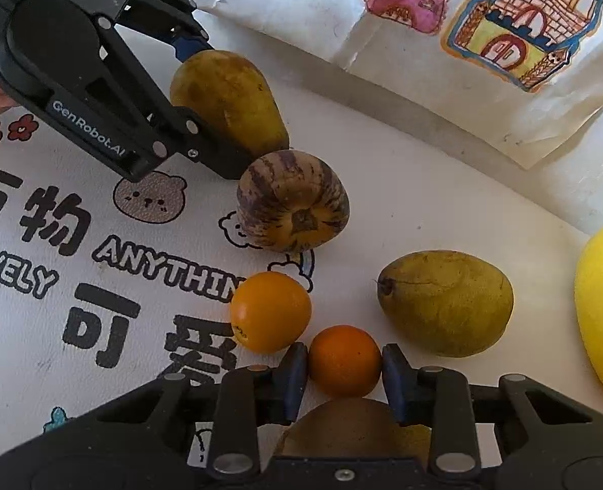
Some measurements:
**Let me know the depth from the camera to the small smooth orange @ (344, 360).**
The camera sees the small smooth orange @ (344, 360) at a depth of 135 mm.

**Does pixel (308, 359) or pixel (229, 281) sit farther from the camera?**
Checking pixel (308, 359) against pixel (229, 281), the farther from the camera turns out to be pixel (229, 281).

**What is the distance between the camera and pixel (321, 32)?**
From the viewpoint of this photo, pixel (321, 32) is 214 mm away.

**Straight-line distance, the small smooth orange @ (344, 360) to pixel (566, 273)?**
In the real scene, the small smooth orange @ (344, 360) and pixel (566, 273) are separated by 249 mm, point to point.

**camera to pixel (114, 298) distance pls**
Pixel (114, 298) has a depth from the camera of 153 mm.

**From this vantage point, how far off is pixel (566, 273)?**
The estimated depth of pixel (566, 273) from the camera is 267 mm.

